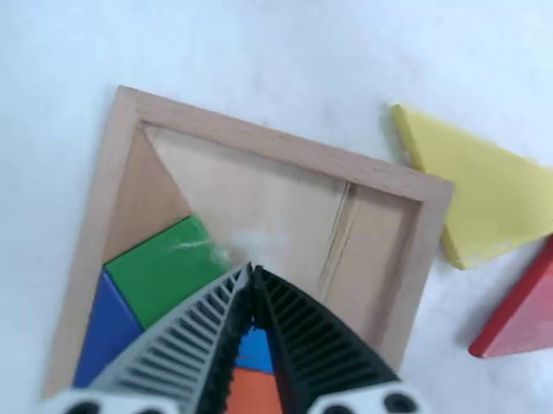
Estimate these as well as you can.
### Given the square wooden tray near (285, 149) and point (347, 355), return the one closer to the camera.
Point (347, 355)

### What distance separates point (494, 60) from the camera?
About 15.1 cm

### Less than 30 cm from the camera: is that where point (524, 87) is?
Yes

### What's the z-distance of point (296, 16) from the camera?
About 14.5 cm

